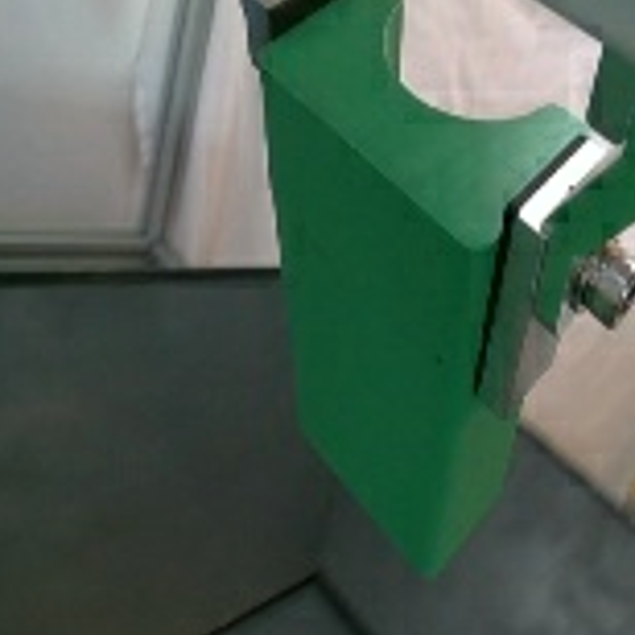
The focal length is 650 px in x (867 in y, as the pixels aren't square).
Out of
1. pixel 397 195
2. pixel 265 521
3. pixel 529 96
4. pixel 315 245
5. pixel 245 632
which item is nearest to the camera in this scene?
pixel 397 195

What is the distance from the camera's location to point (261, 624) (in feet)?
1.700

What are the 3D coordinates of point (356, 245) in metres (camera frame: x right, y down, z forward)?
(0.008, -0.010, 0.129)

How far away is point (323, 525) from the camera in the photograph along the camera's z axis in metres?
0.588

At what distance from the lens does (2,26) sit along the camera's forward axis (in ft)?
2.878

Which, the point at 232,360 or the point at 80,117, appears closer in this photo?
the point at 232,360

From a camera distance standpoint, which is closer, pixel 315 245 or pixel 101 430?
pixel 315 245

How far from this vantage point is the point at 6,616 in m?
0.388

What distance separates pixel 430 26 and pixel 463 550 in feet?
1.446

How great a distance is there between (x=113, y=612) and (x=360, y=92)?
388 millimetres

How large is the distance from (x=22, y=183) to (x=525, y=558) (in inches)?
31.16

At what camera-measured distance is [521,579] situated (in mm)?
521

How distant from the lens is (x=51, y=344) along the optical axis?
1.439ft

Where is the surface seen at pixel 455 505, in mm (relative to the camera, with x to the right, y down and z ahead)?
(34, 34, 153)

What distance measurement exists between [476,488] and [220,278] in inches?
16.45

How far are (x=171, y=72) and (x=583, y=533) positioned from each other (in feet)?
2.445

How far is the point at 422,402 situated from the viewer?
13.5 centimetres

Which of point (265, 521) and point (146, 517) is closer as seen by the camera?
point (146, 517)

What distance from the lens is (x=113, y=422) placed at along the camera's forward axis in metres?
0.459

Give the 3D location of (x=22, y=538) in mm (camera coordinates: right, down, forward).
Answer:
(-182, 103, 402)

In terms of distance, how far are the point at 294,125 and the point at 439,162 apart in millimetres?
31

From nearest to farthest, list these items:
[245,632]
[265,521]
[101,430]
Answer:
[101,430] → [245,632] → [265,521]

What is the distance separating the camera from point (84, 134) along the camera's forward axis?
99.1 centimetres
